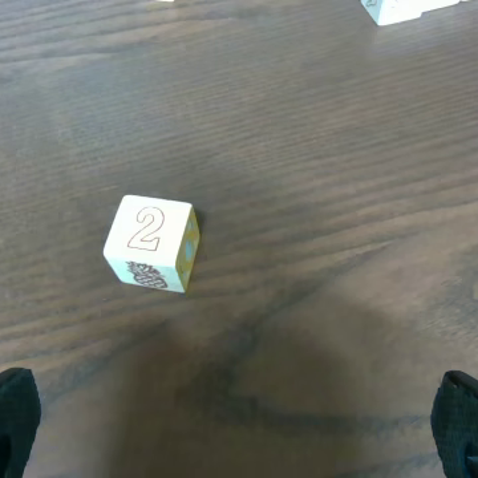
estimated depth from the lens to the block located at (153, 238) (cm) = 17.3
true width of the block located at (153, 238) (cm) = 3.9
